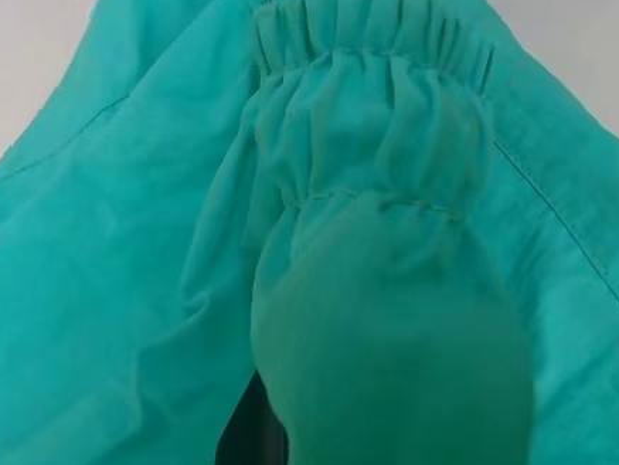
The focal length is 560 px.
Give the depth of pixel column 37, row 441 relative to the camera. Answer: It's 13.1 cm away.
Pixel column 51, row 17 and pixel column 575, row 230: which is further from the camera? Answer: Pixel column 51, row 17 sits farther back.
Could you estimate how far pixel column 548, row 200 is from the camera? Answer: Roughly 11.2 cm.
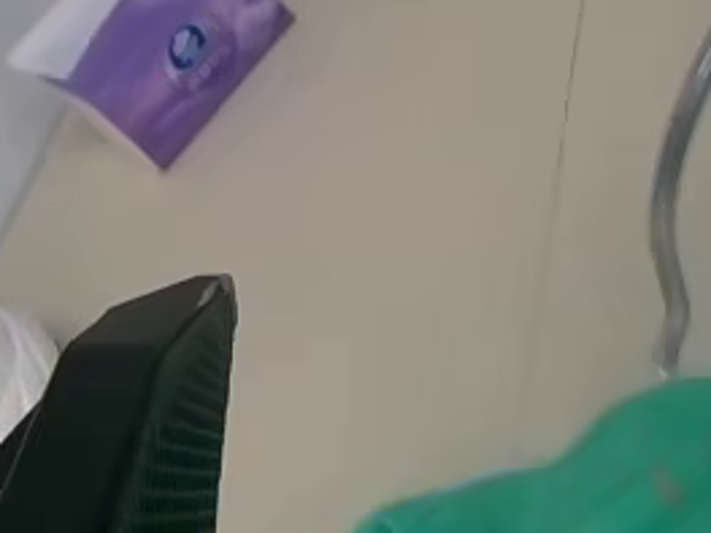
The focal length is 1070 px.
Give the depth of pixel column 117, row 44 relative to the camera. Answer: It's 58.8 cm away.
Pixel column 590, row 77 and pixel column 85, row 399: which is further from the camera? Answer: Pixel column 590, row 77 sits farther back.
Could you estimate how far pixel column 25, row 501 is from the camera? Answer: Roughly 6.7 cm.
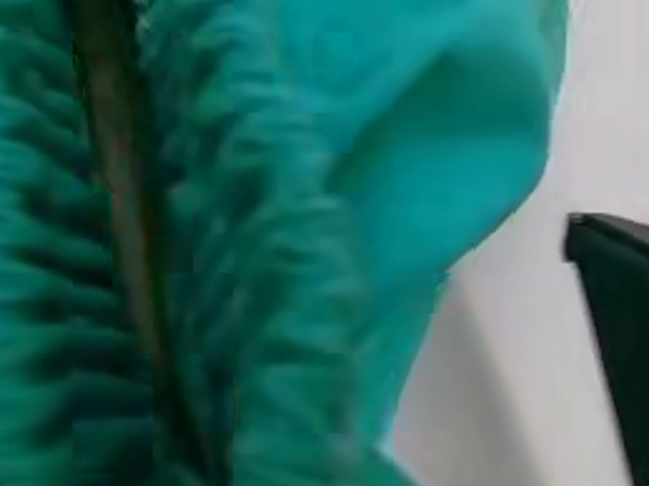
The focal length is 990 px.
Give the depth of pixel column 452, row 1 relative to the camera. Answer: It's 10.1 cm away.
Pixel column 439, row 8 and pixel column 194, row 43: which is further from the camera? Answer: Pixel column 439, row 8 sits farther back.
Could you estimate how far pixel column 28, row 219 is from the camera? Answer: Roughly 7.0 cm.
